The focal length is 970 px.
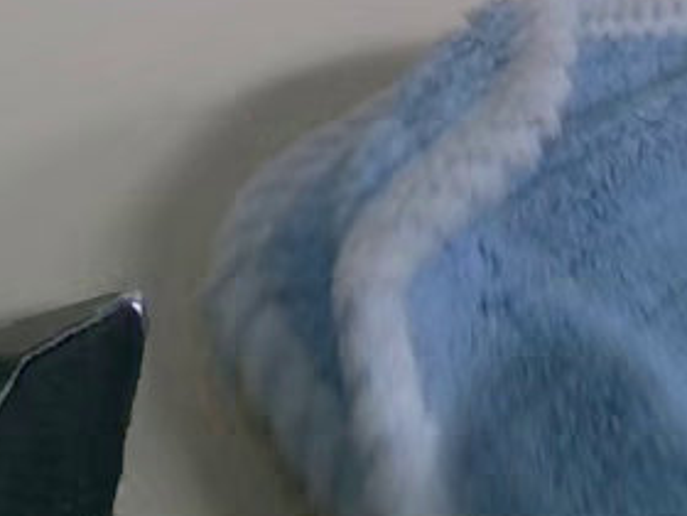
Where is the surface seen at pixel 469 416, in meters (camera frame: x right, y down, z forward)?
(0.014, 0.018, 0.108)

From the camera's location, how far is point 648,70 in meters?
0.154

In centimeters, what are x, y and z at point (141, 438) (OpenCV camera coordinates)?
(-2.1, 1.9, 10.2)

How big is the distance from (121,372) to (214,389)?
0.016 m

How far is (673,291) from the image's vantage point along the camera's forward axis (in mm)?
128

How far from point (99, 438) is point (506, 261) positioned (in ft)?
0.183

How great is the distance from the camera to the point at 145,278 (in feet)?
0.370

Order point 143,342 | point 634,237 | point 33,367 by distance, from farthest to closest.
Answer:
1. point 634,237
2. point 143,342
3. point 33,367

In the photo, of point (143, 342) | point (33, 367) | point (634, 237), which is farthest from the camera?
point (634, 237)

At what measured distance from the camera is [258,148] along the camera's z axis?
0.128 meters

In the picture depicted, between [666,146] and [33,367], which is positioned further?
[666,146]

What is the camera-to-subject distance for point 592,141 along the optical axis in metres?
0.138

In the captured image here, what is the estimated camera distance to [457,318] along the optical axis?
0.374 feet

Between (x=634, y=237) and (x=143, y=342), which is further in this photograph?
(x=634, y=237)

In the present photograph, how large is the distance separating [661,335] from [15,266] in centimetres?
7.9

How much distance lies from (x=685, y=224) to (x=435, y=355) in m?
0.050

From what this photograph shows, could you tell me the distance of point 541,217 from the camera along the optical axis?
0.417 ft

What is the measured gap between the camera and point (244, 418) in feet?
0.348

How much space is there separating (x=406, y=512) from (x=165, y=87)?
66 mm

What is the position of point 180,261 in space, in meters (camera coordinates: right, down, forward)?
(-0.019, 0.000, 0.115)

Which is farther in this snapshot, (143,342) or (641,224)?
(641,224)

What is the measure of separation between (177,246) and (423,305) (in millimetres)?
30

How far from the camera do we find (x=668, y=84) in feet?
0.500
